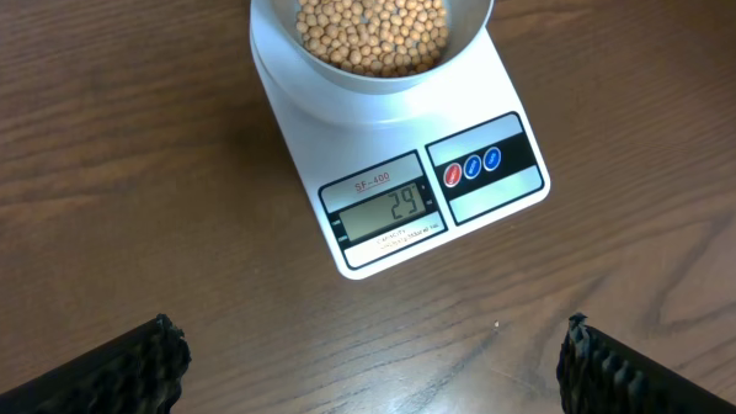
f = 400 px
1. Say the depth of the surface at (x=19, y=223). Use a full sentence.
The distance between the lens and the surface at (x=19, y=223) is 9.9 inches.
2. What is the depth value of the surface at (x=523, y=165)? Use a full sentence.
The picture puts the surface at (x=523, y=165) at a depth of 10.2 inches.
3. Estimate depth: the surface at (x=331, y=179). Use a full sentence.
The surface at (x=331, y=179) is at a depth of 9.7 inches.
